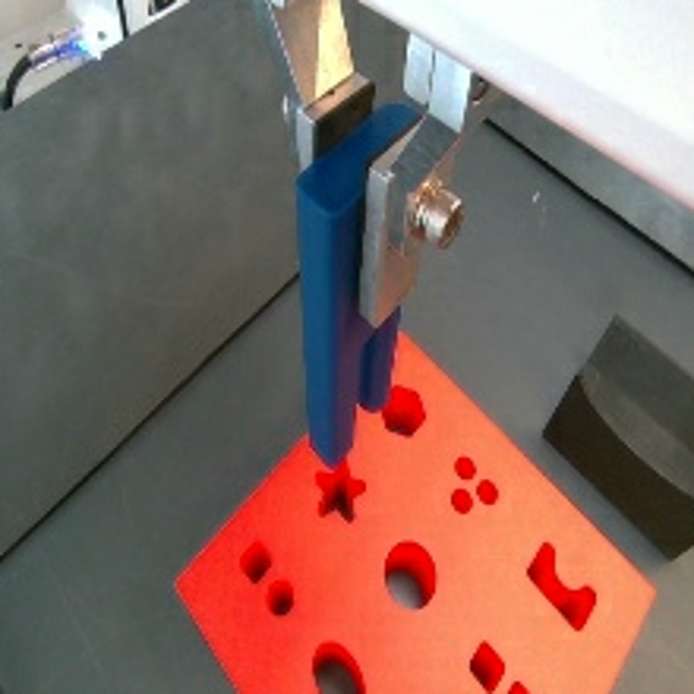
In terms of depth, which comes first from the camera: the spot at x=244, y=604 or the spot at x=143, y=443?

the spot at x=244, y=604

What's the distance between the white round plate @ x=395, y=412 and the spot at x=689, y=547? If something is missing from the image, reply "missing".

missing

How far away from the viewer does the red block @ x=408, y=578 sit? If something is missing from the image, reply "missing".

about 0.370 metres

